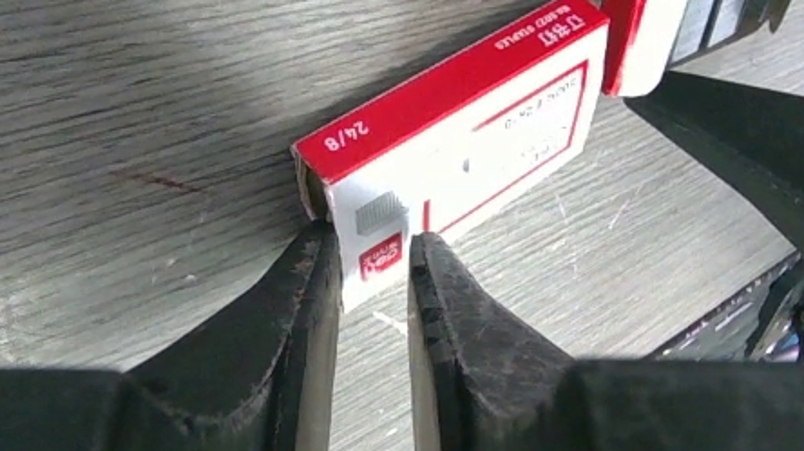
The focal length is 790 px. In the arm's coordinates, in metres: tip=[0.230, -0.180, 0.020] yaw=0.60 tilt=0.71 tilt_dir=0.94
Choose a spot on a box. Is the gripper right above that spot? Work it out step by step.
Box: pixel (410, 169)
Spot straight below the gripper: (366, 241)
Offset right in the picture ~ 0.006 m
Offset up in the picture ~ 0.016 m
Picture right, in the arm's axes = (cos(yaw), sin(yaw)) = (cos(0.60), sin(0.60)) = (0.825, 0.565)
Picture up, in the arm's axes = (-sin(yaw), cos(yaw)) = (-0.565, 0.825)
Move = offset right * picture right + offset up * picture up = 0.006 * (0.825, 0.565) + 0.016 * (-0.565, 0.825) = (-0.004, 0.017) m
Goal = tip + move = (0.230, -0.180) + (-0.004, 0.017) = (0.226, -0.163) m
Distance to move = sqrt((-0.004)**2 + 0.017**2) = 0.017 m
Lined up (within 0.02 m)? 0.017 < 0.02, so yes
